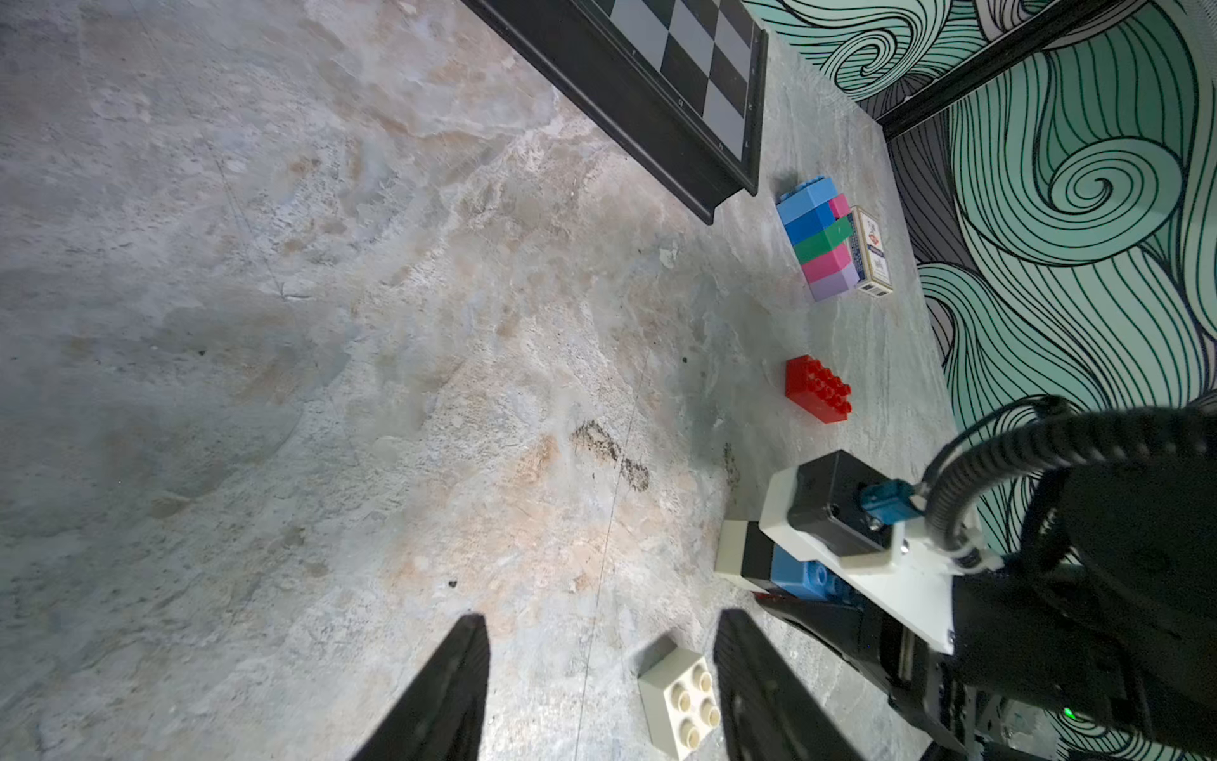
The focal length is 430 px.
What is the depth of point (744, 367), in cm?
32.6
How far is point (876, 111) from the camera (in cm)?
70.0
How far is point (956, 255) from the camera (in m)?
0.663
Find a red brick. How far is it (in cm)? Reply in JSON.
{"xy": [817, 388], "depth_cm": 34.7}
